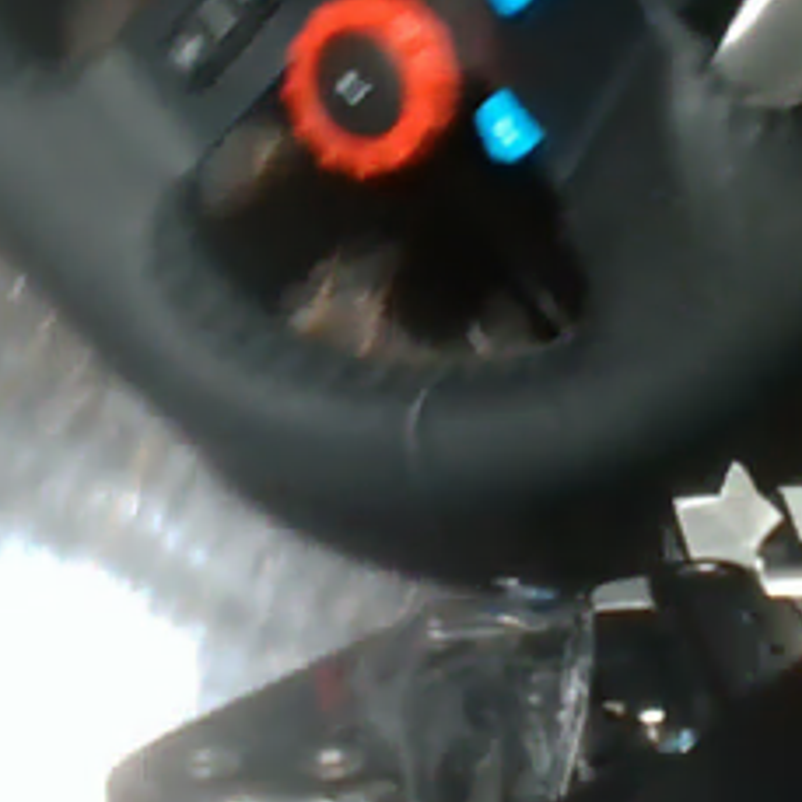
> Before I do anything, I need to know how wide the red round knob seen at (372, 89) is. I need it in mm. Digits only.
38
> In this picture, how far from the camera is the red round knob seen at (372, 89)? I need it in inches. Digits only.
12.3
